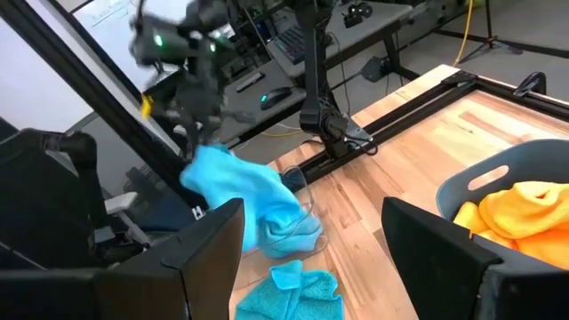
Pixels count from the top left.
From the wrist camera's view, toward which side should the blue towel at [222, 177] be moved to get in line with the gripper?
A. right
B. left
A
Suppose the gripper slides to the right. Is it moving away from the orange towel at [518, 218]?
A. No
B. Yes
A
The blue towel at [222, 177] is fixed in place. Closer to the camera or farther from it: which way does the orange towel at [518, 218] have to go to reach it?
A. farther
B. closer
A
